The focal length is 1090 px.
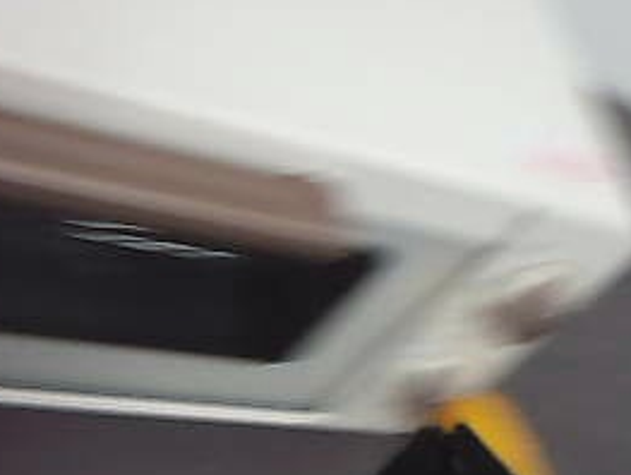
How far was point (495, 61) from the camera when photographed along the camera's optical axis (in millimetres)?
440

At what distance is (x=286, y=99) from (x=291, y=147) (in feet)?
0.07

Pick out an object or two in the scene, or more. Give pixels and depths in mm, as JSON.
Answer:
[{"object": "oven", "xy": [135, 25], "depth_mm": 333}]

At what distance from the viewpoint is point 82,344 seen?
42.1cm

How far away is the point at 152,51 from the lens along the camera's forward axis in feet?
1.08

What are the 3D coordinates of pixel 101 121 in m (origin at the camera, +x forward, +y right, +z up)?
(0.314, -0.059, 0.032)

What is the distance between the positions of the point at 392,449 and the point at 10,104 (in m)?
0.32

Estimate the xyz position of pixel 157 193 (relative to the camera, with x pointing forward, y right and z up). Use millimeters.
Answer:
(317, -45, 13)

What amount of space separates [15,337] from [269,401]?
12.2 cm

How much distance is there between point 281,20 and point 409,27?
2.53 inches

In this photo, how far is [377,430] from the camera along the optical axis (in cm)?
51.9

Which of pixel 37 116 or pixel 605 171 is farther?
pixel 605 171

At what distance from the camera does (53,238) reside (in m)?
0.37

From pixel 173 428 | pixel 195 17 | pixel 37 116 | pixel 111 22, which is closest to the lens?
pixel 37 116

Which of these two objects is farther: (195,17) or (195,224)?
(195,17)

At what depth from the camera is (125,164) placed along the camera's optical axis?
317 mm

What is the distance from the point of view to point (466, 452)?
12.0 centimetres

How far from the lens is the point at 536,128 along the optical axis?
0.42m
